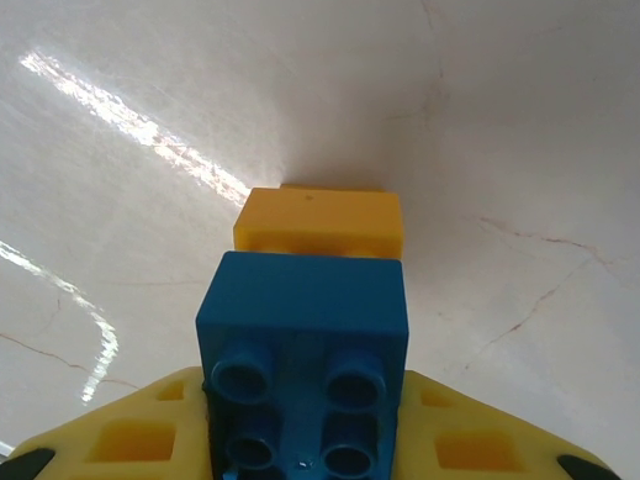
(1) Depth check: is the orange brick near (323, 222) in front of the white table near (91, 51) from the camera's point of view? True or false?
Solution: True.
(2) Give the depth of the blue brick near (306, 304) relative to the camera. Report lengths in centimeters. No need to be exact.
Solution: 8 cm.
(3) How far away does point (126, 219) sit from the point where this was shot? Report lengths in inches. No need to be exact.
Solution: 6 in.
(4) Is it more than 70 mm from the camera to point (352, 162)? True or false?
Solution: True.
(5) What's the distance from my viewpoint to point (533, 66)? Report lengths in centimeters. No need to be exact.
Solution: 12 cm.
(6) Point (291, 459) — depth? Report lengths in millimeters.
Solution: 84 mm.
